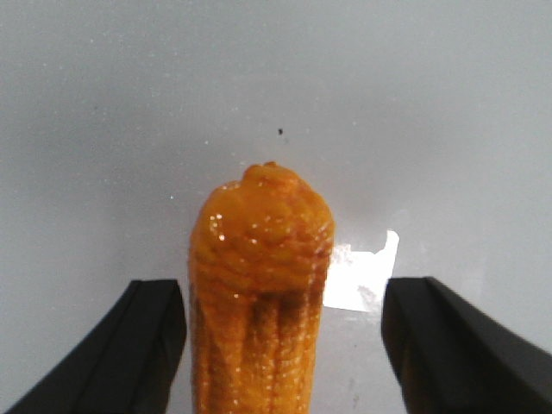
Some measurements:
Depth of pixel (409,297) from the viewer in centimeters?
10.2
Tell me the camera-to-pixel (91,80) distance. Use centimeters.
15.0
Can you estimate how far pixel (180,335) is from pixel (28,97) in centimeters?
10.3
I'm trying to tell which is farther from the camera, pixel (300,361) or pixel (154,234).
pixel (154,234)
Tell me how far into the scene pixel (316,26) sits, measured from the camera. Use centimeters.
14.4
